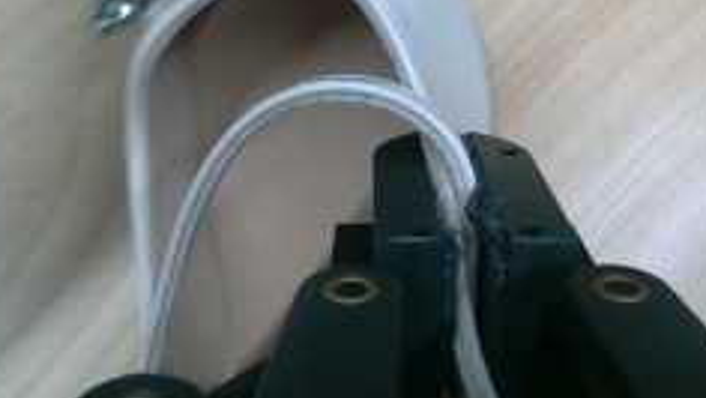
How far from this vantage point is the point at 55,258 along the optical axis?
166mm

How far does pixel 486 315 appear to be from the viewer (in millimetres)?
86

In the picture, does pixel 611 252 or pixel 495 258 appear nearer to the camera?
pixel 495 258

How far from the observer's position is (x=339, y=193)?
0.544 feet

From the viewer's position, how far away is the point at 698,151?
16.9 cm

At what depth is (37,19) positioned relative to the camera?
0.565 feet

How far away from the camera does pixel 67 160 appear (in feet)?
0.553

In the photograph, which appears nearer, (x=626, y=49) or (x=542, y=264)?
(x=542, y=264)

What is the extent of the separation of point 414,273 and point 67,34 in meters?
0.129

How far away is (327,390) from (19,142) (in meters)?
0.137

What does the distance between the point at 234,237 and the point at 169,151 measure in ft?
0.097

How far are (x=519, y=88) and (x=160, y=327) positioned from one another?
109 millimetres

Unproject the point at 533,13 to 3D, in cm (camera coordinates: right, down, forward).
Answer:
(4.9, -5.0, 17.3)

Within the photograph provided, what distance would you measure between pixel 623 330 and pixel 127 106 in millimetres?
137

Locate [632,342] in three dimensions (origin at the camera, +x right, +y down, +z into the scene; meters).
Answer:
(0.030, 0.015, 0.067)

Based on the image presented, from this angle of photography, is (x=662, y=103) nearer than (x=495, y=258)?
No

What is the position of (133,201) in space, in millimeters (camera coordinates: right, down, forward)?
(-55, 1, 167)

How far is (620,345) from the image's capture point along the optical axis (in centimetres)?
6.6

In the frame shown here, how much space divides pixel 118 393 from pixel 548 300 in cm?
5.2

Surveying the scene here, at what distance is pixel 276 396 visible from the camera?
0.205 feet

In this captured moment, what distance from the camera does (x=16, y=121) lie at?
0.556 feet
